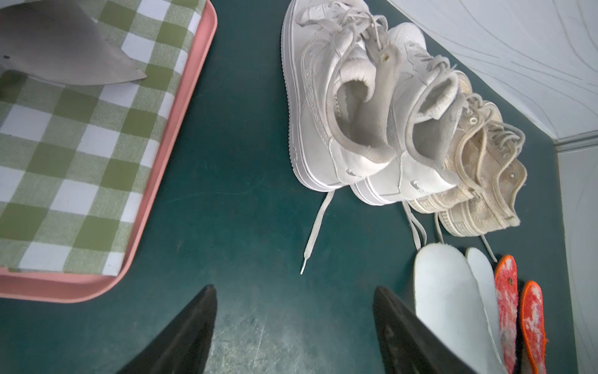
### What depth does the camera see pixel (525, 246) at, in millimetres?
~446 millimetres.

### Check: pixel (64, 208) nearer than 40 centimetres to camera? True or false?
True.

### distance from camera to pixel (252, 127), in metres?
~0.248 metres.

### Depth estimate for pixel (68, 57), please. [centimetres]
~17.0 centimetres.

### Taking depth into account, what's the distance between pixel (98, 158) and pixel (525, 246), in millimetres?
~726 millimetres.

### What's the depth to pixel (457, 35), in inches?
~16.3 inches.

